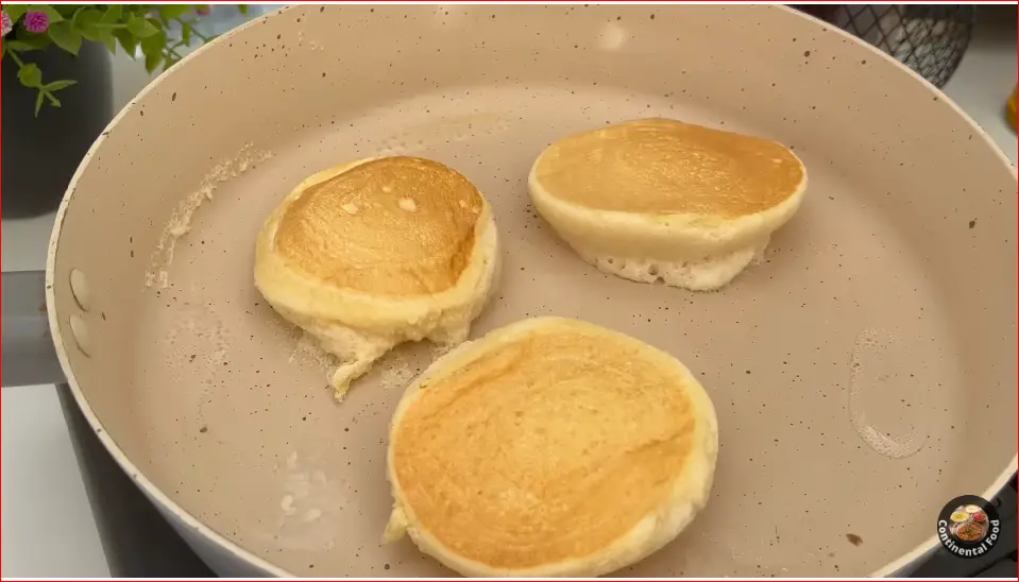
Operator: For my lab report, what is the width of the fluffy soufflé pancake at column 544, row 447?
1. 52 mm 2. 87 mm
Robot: 2
